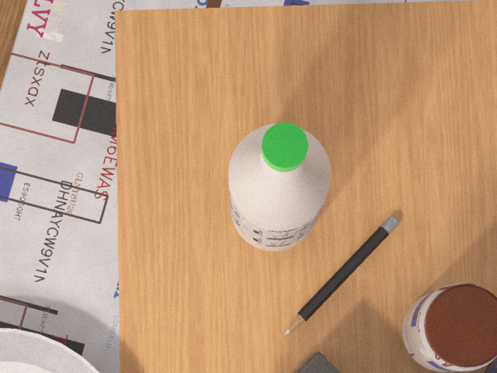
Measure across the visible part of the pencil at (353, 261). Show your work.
Physical size: about 14.0 cm
Endpoints: (284, 334), (395, 218)
Size in the image = sqrt((395 - 284)^2 + (334 - 218)^2) = 161 px
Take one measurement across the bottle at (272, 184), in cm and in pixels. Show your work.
Physical size: about 7.4 cm
Endpoints: (229, 164), (321, 207)
Size in the image = sqrt((321 - 229)^2 + (207 - 164)^2) = 102 px
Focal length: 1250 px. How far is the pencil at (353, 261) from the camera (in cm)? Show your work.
Distance = focal length * physical size / size in the image = 1250 * 14.0 / 161 = 108.7 cm
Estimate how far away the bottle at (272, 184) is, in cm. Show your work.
Distance = focal length * physical size / size in the image = 1250 * 7.4 / 102 = 90.7 cm
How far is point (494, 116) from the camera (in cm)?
111.7
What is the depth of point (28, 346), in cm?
105.5
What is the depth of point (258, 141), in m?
0.891
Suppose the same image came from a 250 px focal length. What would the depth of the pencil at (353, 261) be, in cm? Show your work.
Distance = focal length * physical size / size in the image = 250 * 14.0 / 161 = 21.7 cm
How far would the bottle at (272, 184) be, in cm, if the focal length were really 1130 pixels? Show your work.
Distance = focal length * physical size / size in the image = 1130 * 7.4 / 102 = 82.0 cm
